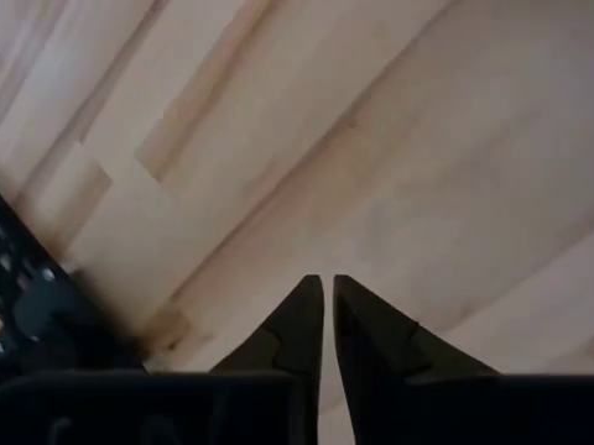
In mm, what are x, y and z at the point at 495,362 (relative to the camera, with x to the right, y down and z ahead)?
(117, 83, 234)

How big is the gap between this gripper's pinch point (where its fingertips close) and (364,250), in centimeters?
14.2

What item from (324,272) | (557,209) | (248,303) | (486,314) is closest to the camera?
(557,209)

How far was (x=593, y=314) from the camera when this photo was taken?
0.212m

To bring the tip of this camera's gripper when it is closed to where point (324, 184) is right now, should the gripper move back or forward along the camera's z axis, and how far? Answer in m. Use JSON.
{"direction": "forward", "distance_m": 0.138}

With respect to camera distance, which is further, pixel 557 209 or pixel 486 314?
pixel 486 314

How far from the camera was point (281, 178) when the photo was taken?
25.6 cm

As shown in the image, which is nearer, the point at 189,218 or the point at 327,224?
the point at 327,224

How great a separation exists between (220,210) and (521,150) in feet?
0.604

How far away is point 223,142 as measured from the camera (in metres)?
0.265

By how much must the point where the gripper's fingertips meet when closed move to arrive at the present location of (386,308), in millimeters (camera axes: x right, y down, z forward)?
(9, -2, -26)

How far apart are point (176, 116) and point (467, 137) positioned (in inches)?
7.27

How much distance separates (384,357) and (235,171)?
21.6 cm

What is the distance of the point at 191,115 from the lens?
0.269 m

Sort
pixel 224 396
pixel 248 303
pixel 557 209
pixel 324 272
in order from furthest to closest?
pixel 248 303 > pixel 324 272 > pixel 557 209 > pixel 224 396

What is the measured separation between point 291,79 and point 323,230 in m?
0.094

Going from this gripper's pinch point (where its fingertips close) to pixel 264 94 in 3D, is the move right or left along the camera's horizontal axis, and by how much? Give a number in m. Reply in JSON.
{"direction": "left", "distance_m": 0.030}

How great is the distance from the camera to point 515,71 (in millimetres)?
203

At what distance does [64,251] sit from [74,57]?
0.153 m

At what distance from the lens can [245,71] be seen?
0.822 ft

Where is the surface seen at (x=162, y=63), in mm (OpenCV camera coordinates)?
(-90, -107, 269)

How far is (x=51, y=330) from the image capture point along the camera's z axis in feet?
1.023

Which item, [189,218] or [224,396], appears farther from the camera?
[189,218]

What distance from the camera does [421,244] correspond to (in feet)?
0.773

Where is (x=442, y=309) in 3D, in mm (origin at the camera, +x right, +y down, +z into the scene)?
(87, 52, 238)

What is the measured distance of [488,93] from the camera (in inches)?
8.24

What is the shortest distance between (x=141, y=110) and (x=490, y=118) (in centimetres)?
22.4
